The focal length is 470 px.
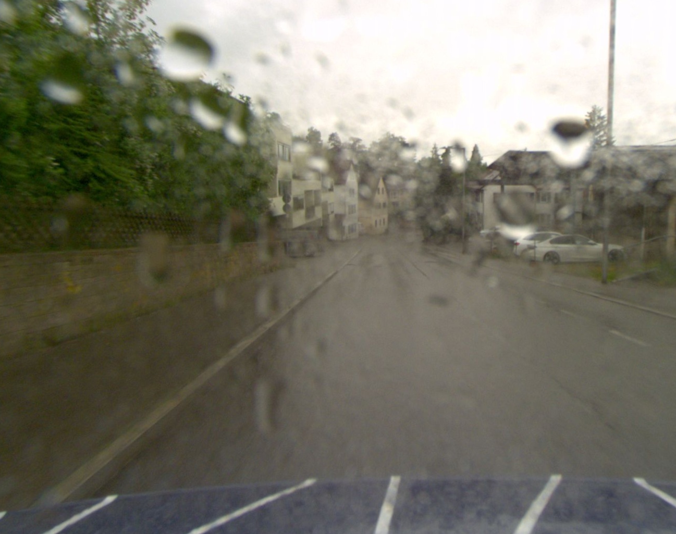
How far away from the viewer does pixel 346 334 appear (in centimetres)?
819

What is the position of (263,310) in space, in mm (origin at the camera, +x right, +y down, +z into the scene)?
(-1438, 883, 10211)

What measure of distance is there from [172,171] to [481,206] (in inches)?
2038

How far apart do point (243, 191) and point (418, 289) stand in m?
7.80

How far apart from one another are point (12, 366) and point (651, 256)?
71.4 ft

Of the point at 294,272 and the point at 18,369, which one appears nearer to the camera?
the point at 18,369

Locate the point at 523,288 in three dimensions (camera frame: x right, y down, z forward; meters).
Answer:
(5.47, 0.62, 13.30)

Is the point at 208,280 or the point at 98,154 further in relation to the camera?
the point at 208,280

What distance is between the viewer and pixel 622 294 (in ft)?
35.3

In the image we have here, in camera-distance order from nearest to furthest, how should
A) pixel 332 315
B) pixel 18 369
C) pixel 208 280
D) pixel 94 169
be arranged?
pixel 18 369 < pixel 94 169 < pixel 332 315 < pixel 208 280

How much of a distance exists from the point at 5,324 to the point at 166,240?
432cm

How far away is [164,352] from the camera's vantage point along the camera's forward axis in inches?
271

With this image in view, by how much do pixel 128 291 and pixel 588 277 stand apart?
1331 cm

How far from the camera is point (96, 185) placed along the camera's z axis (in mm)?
8942

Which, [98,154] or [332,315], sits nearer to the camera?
[98,154]

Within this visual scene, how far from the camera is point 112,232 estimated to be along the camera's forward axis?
8.24m

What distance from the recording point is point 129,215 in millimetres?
10158

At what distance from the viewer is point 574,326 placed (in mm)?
7749

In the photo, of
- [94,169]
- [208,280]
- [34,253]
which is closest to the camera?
[34,253]

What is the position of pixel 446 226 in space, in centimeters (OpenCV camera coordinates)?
(1348, -486, 5604)

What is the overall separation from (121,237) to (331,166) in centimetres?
6433

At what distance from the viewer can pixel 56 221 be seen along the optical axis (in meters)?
6.89

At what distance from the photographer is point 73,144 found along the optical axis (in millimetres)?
8212
